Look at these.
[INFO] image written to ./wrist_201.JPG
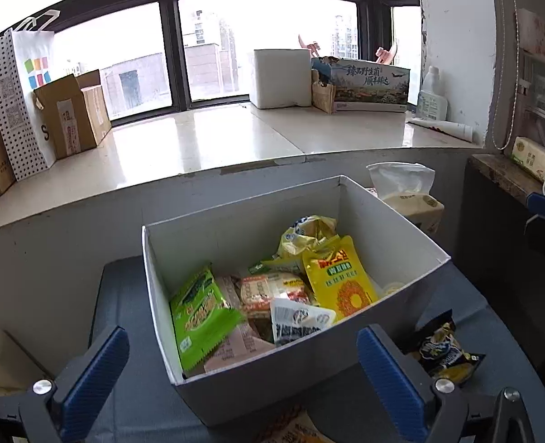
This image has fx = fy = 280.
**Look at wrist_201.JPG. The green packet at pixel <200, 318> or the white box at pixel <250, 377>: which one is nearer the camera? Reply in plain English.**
the white box

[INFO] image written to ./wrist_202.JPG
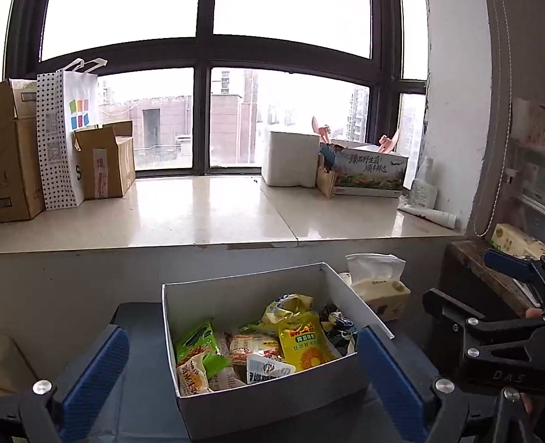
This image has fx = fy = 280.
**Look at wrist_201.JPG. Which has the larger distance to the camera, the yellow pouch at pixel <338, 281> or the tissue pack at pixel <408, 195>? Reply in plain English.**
The tissue pack is deeper.

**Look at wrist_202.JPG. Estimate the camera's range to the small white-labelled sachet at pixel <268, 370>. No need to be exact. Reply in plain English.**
The depth is 329 millimeters.

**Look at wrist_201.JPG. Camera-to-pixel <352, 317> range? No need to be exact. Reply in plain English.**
199 millimeters.

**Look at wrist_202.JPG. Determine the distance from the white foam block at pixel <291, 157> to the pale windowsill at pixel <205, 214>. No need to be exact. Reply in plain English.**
Close to 365 millimeters.

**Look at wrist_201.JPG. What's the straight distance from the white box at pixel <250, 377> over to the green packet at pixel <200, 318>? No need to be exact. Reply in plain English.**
It's about 101 millimeters.

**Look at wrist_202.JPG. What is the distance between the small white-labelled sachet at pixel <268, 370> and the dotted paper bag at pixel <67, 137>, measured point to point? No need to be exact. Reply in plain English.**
Roughly 727 millimeters.

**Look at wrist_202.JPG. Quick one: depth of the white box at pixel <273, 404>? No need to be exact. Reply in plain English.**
284 millimeters or so.

